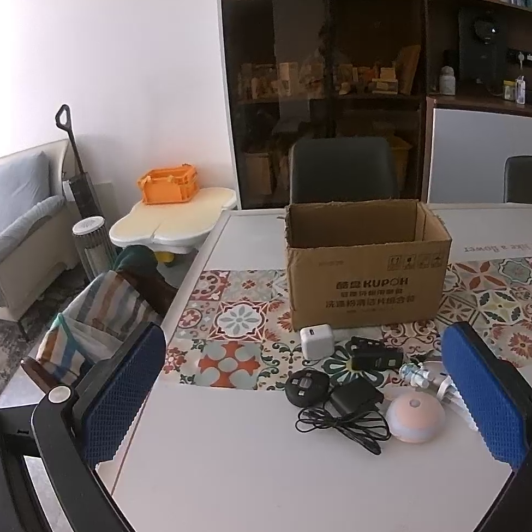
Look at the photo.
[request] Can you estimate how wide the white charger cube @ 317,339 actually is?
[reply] About 4.6 cm
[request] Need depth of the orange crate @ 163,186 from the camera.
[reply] About 165.2 cm
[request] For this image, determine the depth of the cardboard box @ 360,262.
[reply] About 44.7 cm
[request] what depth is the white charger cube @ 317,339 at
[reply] About 44.4 cm
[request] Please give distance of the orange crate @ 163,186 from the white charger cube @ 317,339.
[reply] About 147.5 cm
